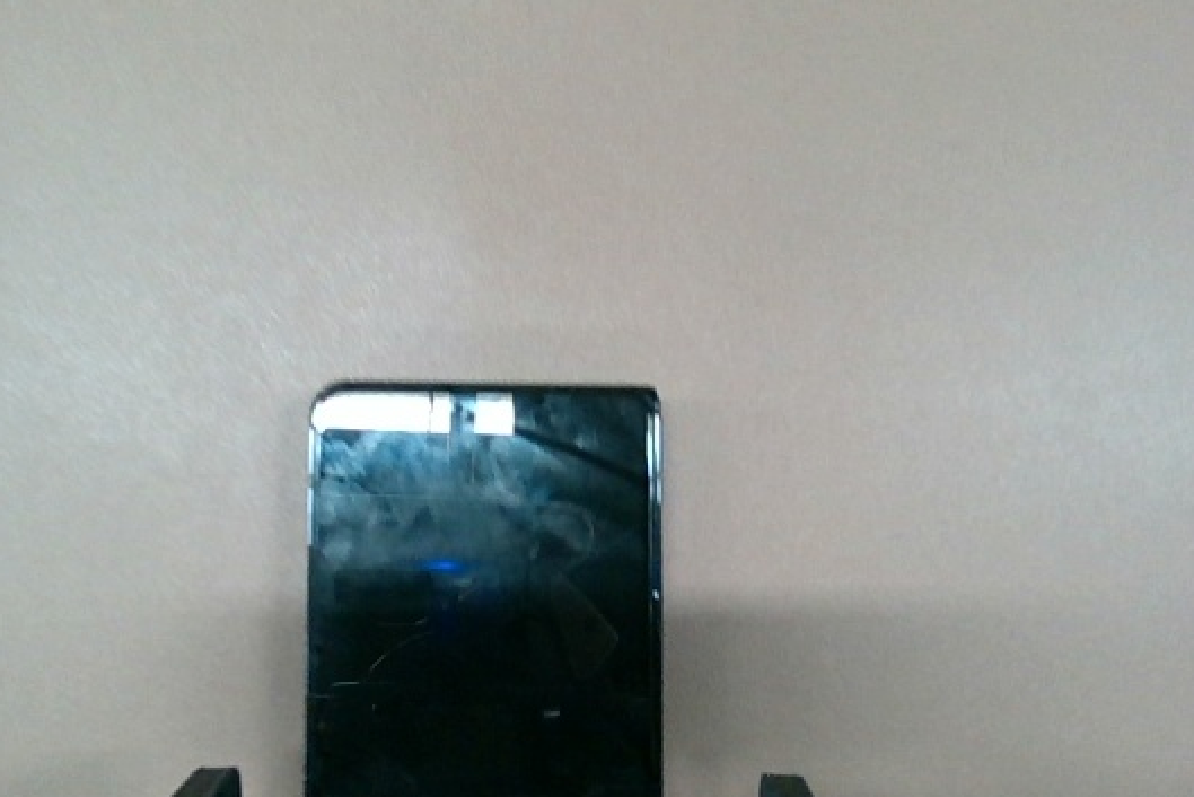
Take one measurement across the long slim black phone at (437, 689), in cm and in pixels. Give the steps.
Physical size ~ 6.6 cm
Edge pixels: (308, 689), (660, 689)
Size in the image = 660 - 308 = 352 px
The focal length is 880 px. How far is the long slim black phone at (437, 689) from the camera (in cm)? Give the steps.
Distance from the camera = focal length * physical size / size in the image = 880 * 6.6 / 352 = 16.5 cm
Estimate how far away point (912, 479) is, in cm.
20.2
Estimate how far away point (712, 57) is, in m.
0.20
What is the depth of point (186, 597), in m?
0.18
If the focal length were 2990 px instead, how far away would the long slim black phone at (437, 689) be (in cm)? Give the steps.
Distance from the camera = focal length * physical size / size in the image = 2990 * 6.6 / 352 = 56.1 cm
